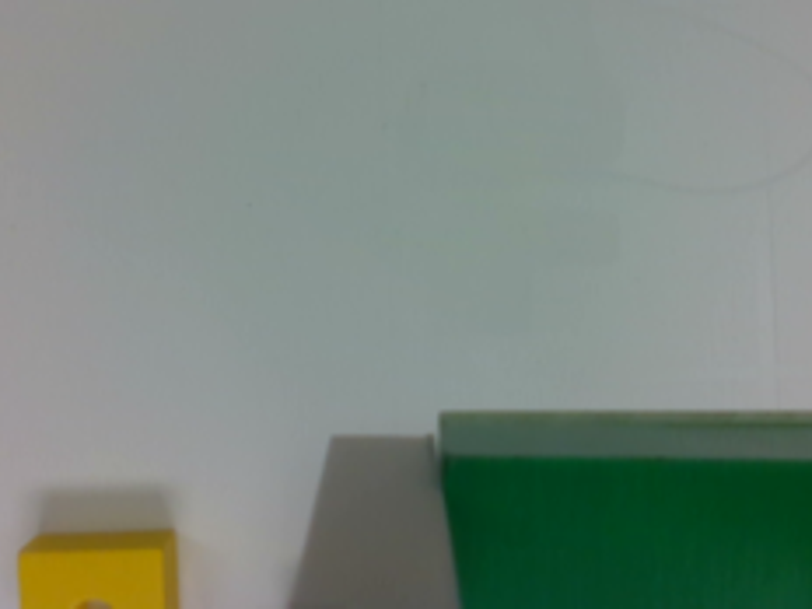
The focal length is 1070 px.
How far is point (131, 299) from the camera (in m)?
0.383
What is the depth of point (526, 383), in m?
0.382
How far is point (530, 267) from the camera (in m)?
0.382
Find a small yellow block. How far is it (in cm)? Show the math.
Pixel: (68, 568)
Endpoints: (19, 570), (176, 570)
Apparent span = 176 - 19 = 157 px
True span ≈ 5.3 cm
Distance from the camera = focal length × true span / apparent span = 1070 × 5.3 / 157 = 36.1 cm
